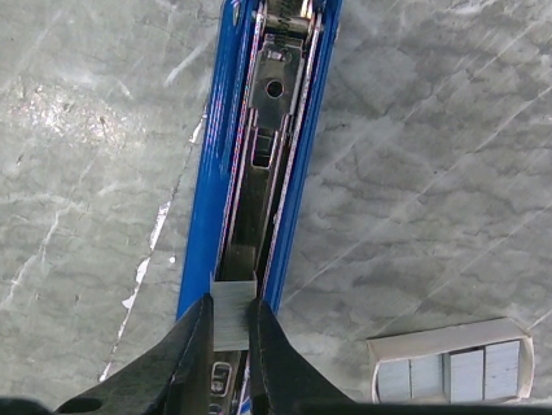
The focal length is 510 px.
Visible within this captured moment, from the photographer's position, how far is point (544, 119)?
167 mm

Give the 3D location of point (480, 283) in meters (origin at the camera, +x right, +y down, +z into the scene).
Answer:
(0.074, 0.028, 0.188)

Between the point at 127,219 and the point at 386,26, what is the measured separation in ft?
0.330

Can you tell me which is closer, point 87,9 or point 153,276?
point 87,9

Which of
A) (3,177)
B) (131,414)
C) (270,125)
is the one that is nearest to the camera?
(131,414)

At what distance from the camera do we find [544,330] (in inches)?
7.76

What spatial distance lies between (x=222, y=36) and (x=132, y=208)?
62mm

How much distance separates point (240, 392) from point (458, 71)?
12.1 centimetres

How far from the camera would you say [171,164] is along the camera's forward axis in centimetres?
16.3

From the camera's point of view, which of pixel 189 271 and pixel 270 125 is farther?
pixel 189 271

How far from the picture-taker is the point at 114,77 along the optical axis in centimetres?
15.3

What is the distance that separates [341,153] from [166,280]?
0.075 metres

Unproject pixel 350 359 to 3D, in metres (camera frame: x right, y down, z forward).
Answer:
(0.029, 0.059, 0.197)

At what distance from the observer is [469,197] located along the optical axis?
0.175m

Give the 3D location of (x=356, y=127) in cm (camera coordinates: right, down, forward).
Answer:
(2.5, -2.5, 16.3)

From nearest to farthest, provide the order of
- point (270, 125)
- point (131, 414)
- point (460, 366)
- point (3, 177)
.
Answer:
1. point (131, 414)
2. point (270, 125)
3. point (3, 177)
4. point (460, 366)

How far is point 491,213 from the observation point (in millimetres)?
177

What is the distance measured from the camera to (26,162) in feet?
0.525

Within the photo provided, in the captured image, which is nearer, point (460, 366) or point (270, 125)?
point (270, 125)

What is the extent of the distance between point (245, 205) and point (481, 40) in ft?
0.278

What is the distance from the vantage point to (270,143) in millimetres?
140

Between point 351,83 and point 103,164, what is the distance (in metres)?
0.082

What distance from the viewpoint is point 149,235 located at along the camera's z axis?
172mm
